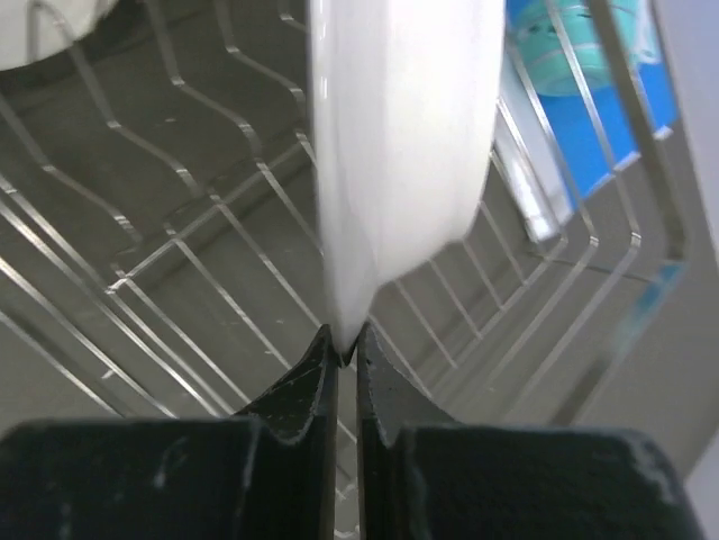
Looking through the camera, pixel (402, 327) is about 32.7 centimeters away.
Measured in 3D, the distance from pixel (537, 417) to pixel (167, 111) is 39.2 centimeters.
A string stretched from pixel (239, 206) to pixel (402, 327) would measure 14.6 centimeters.
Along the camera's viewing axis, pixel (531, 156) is 36.1 centimeters out.
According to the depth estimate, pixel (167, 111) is 24.0 centimeters from the camera.
